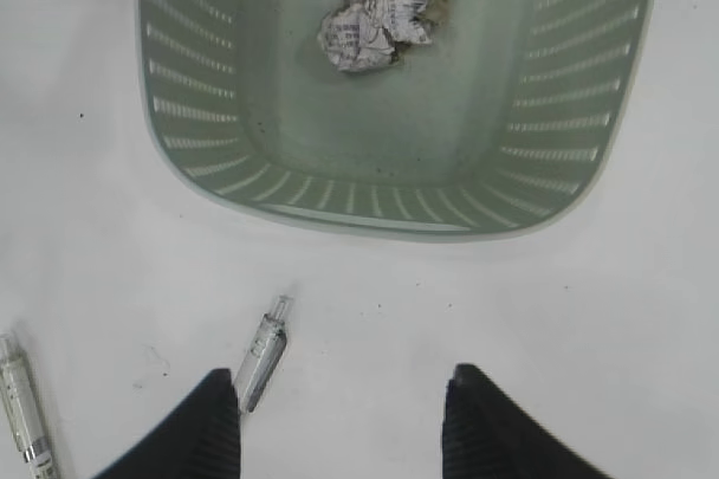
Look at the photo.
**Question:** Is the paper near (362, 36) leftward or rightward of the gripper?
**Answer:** Right

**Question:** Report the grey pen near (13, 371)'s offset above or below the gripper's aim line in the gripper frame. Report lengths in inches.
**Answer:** Down 3.6 in

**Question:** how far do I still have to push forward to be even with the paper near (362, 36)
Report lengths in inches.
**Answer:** Approx. 6.3 in

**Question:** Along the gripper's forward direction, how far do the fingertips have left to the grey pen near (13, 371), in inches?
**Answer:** Approx. 5.4 in

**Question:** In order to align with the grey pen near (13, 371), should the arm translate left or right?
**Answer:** Left

